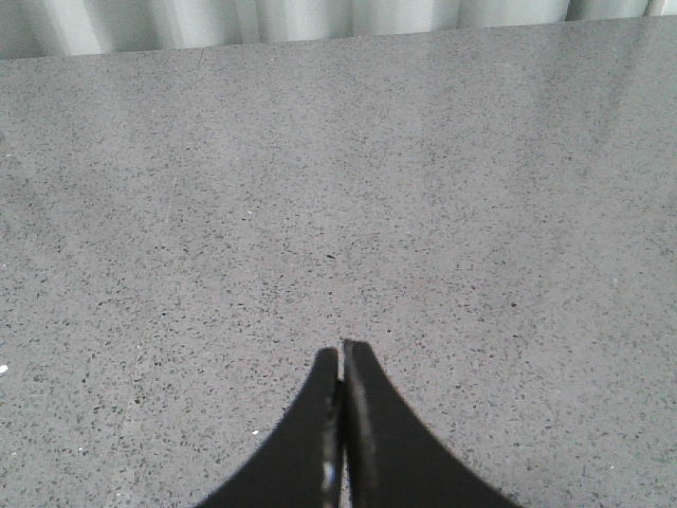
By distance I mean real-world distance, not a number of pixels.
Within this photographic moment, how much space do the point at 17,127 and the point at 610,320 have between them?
534mm

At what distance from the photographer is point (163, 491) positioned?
0.261 m

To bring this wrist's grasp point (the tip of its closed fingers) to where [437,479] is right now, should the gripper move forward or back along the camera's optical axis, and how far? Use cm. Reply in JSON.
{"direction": "back", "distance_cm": 5.1}

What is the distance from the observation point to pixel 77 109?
0.527 metres

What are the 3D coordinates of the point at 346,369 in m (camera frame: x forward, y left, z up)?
(0.100, -0.002, -0.025)

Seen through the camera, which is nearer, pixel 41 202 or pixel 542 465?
pixel 542 465

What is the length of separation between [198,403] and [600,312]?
9.93 inches

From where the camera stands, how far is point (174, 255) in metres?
0.377

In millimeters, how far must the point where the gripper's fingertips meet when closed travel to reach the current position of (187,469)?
191

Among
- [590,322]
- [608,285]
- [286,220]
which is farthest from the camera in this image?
[286,220]

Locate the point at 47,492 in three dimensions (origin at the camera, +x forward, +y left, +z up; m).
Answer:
(0.262, 0.144, -0.125)

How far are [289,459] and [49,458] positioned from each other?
10.28 inches

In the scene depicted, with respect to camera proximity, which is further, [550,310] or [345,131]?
[345,131]

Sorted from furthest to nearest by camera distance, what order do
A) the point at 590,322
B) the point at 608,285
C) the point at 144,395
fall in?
the point at 608,285
the point at 590,322
the point at 144,395

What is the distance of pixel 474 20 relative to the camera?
2.112 ft

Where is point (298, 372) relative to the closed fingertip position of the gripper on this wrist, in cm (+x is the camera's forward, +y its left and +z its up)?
(19.0, 2.4, -4.5)

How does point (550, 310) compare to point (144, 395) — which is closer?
point (144, 395)

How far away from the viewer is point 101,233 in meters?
0.396

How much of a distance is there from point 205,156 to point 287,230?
4.94 inches

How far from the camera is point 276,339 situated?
0.324 meters

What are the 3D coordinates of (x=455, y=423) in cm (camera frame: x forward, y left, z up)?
(28.3, -6.5, -9.8)

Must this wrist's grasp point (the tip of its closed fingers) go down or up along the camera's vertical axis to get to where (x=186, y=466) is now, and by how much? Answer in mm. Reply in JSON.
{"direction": "down", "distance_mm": 83}

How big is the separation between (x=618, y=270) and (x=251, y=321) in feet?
0.820

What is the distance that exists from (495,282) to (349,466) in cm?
27.6

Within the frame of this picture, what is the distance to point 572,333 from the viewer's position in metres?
0.322

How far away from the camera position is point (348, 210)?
0.409m

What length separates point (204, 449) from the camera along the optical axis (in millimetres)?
276
